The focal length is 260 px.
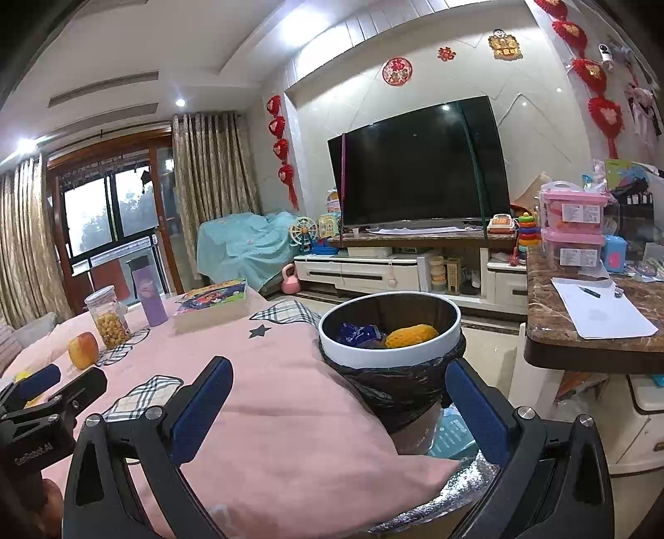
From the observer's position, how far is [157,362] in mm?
376

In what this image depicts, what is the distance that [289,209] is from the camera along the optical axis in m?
2.521

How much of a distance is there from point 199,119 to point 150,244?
2.099 m

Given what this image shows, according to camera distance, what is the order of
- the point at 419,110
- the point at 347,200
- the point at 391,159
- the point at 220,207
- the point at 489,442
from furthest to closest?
the point at 220,207
the point at 347,200
the point at 391,159
the point at 419,110
the point at 489,442

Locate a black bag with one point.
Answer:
(390, 328)

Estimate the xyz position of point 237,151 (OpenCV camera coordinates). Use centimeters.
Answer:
(-120.7, -161.4, 261.8)

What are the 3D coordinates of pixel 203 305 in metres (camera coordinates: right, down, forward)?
(-0.305, 0.048, 0.524)

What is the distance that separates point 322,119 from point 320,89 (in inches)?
12.53

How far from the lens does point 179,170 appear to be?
2151 millimetres

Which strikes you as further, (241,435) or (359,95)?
(359,95)

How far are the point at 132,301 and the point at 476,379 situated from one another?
424.9 centimetres

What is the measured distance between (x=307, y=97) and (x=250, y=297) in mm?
2232

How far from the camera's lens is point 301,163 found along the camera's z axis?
2.175 metres

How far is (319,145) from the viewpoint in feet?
6.693

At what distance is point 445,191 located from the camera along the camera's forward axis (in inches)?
50.33

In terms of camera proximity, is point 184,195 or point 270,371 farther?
point 184,195

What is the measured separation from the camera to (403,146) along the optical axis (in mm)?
1348

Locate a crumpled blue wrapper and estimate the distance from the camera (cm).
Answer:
[359,333], 38.9 cm

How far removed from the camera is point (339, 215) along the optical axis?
6.368ft
